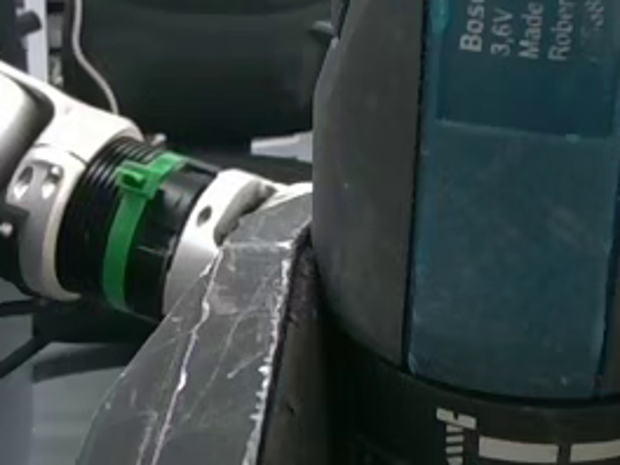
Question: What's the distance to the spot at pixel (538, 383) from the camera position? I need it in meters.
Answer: 0.071 meters

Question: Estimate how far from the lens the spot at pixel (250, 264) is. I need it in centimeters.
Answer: 8.0 centimeters

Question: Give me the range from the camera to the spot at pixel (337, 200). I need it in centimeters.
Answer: 7.5 centimeters

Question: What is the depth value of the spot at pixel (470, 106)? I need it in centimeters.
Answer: 6.4 centimeters

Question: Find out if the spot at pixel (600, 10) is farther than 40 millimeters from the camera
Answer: Yes

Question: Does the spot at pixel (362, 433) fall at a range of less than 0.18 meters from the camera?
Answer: Yes

